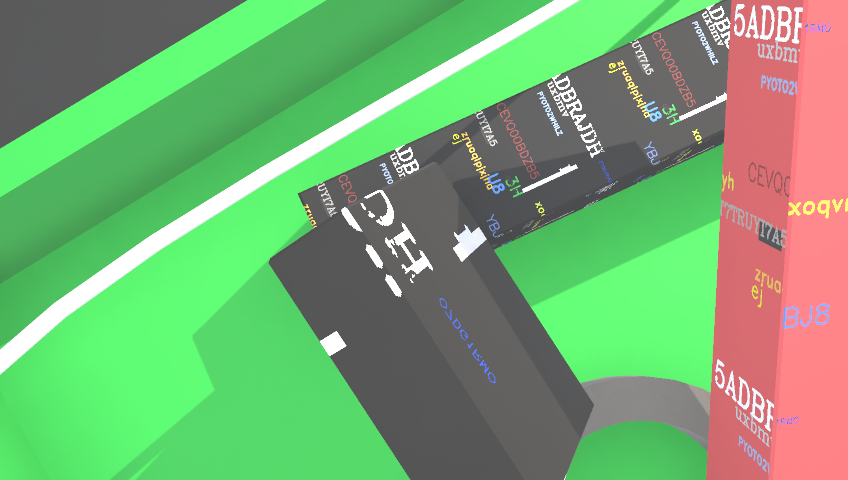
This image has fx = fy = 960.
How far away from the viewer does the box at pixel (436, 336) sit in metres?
About 0.234 meters.
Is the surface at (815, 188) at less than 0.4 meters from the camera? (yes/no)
Yes.
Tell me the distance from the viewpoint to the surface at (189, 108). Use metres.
About 0.301 meters.
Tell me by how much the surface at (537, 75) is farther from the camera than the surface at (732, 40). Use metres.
About 0.105 meters.
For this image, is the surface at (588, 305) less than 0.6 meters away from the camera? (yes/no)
Yes.
